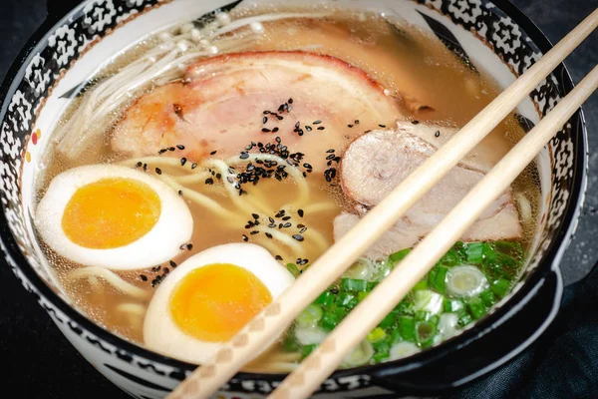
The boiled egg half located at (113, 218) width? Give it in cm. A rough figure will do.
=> 3 centimeters, roughly.
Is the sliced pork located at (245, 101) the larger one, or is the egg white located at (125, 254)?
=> The sliced pork wins.
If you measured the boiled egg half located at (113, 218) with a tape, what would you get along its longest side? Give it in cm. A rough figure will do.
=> Best guess, 5 centimeters.
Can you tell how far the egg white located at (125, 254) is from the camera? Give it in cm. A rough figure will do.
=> The egg white located at (125, 254) sits about 32 centimeters away.
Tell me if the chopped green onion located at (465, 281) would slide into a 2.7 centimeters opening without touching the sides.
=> yes
